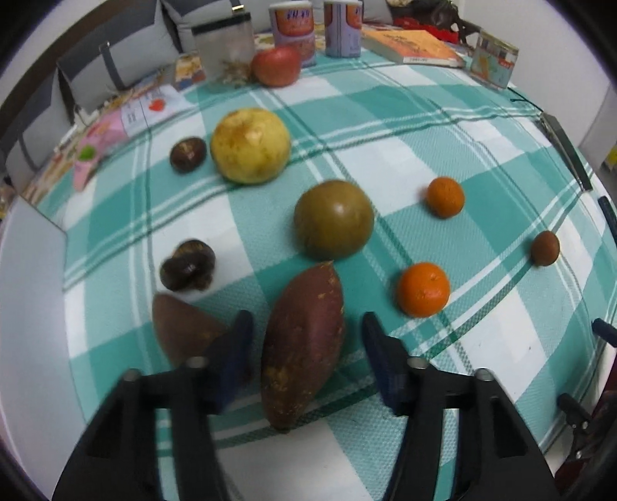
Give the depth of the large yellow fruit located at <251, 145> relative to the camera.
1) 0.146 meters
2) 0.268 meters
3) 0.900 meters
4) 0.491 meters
1) 0.146 meters
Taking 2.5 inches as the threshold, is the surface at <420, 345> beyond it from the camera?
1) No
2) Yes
2) Yes
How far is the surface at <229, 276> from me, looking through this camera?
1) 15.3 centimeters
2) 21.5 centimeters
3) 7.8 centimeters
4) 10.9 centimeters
1) 15.3 centimeters
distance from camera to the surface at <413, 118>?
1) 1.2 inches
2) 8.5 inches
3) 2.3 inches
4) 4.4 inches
2) 8.5 inches
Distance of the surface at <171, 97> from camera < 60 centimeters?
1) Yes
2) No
1) Yes
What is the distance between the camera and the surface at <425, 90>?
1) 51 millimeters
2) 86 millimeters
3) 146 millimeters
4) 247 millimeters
4) 247 millimeters
